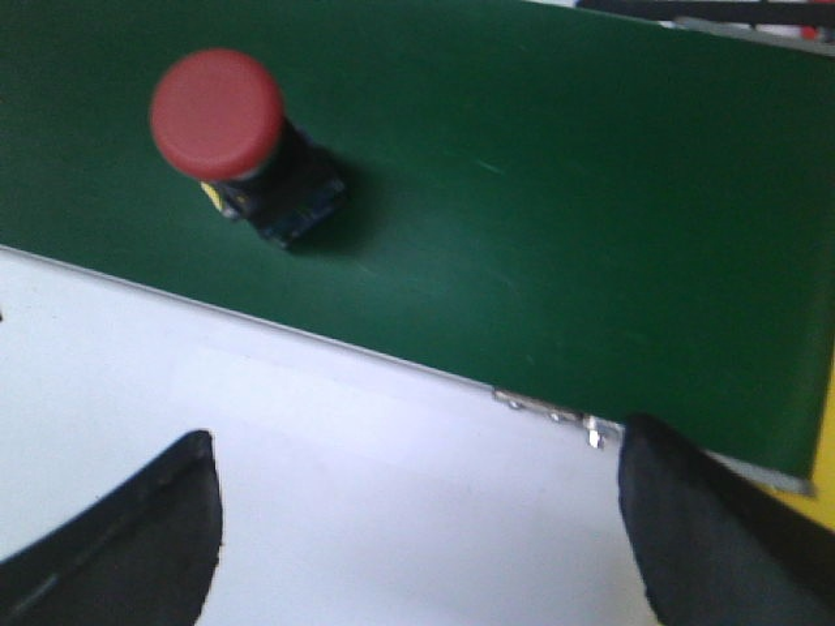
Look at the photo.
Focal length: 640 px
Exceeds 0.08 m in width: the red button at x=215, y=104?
no

